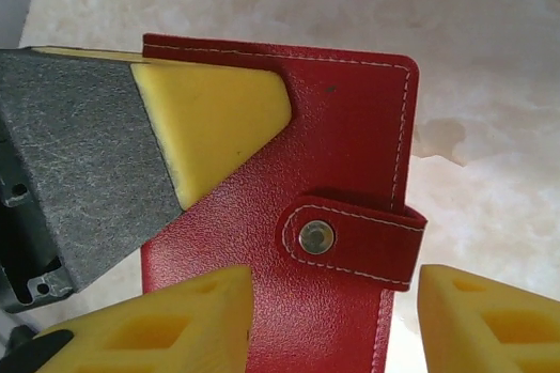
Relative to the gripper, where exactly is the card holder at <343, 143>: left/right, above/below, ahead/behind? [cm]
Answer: 0.3 cm right, 1.6 cm up and 3.7 cm forward
